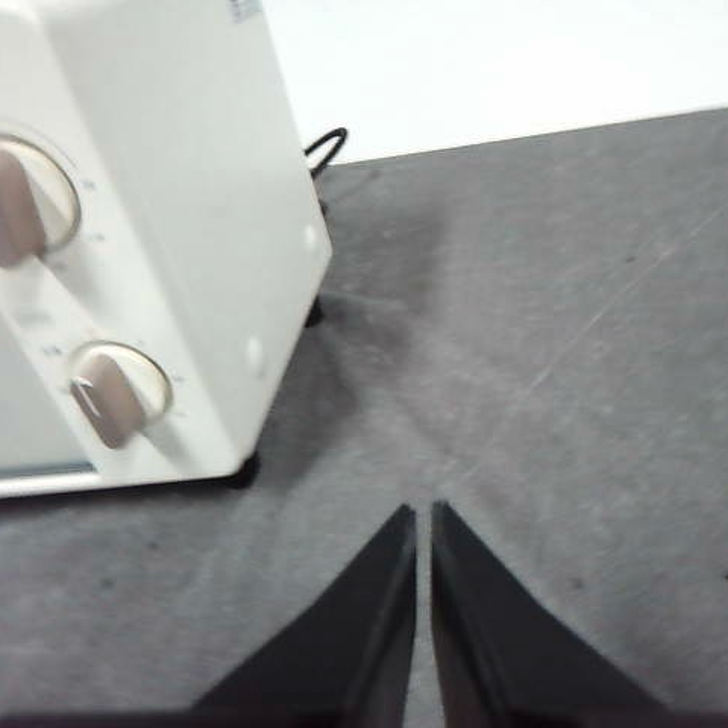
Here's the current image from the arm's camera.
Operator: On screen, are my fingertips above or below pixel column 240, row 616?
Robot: Above
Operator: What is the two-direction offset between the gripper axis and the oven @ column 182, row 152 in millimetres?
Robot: 89 millimeters left, then 52 millimeters up
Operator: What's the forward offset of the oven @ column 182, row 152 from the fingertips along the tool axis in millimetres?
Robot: About 164 millimeters
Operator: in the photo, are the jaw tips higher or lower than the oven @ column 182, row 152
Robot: Lower
